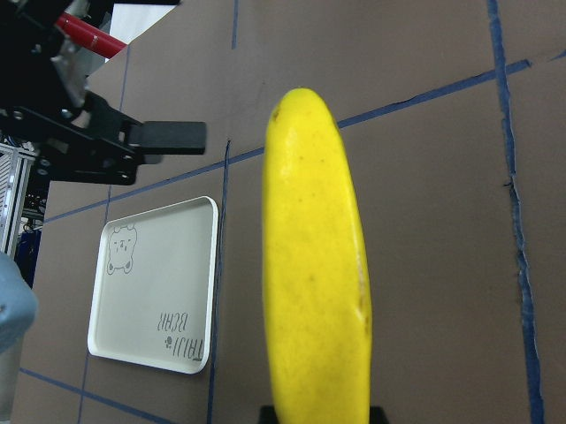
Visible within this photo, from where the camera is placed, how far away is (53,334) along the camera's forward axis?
969 millimetres

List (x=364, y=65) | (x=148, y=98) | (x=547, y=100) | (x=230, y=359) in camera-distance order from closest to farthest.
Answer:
(x=547, y=100)
(x=364, y=65)
(x=230, y=359)
(x=148, y=98)

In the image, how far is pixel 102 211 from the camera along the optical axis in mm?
923

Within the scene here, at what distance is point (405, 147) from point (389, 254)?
0.388 feet

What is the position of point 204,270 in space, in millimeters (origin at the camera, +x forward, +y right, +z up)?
(631, -122, -93)

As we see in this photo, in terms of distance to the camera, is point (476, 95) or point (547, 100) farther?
point (476, 95)

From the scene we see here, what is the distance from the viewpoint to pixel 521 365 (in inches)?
13.13

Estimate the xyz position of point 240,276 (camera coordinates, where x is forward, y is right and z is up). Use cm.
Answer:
(57.8, -6.1, -9.4)

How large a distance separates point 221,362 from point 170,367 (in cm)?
11.3

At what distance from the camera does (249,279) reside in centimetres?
56.4

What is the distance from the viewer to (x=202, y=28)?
78.3 centimetres

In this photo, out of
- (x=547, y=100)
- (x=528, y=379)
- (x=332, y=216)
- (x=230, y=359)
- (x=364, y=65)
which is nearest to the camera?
(x=332, y=216)

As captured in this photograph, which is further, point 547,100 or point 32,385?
point 32,385

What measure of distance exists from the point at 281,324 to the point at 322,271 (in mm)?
20

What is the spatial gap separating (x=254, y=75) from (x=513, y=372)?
524 mm

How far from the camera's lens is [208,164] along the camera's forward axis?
68.4 centimetres

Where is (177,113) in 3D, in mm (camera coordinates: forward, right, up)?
(787, -205, 187)

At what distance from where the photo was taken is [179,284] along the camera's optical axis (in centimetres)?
66.8

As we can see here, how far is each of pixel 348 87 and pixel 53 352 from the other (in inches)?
35.36

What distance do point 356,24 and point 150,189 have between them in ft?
1.605

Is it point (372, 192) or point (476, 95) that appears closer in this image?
point (476, 95)

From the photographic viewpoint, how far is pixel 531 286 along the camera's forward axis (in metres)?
0.340

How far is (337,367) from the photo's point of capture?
0.379 ft
